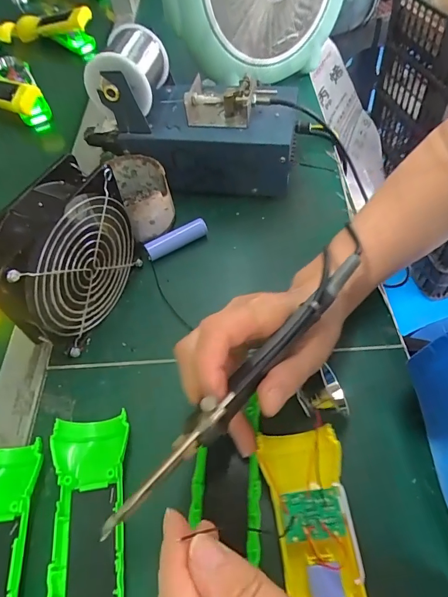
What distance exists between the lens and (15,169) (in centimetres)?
63.9

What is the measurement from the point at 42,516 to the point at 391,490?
9.27 inches

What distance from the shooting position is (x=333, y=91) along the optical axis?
1077mm

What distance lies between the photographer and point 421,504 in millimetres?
249

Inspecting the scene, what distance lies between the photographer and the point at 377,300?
1.101ft

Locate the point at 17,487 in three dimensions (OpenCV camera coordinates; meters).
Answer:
(-0.144, 0.132, 0.269)

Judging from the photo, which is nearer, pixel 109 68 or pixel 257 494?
pixel 257 494

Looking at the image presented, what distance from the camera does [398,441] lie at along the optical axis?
27.6 centimetres

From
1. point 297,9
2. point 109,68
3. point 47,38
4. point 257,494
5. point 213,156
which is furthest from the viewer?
point 47,38

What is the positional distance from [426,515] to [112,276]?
29.0cm

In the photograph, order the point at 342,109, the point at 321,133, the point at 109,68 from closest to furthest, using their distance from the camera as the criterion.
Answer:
the point at 109,68 → the point at 321,133 → the point at 342,109

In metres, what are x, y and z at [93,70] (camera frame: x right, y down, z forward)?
(-0.118, -0.206, 0.348)

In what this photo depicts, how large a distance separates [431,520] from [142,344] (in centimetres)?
24.3

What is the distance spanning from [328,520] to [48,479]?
0.639ft

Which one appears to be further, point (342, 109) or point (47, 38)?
point (342, 109)

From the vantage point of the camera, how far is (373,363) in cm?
31.1

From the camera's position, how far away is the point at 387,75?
1134mm

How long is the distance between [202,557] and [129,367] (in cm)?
18.5

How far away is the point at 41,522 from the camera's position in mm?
262

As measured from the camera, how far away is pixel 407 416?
28.7 cm

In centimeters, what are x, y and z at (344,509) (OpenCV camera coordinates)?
(7.2, 12.5, 23.0)

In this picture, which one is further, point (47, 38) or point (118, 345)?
point (47, 38)

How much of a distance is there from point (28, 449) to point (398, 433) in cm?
27.0
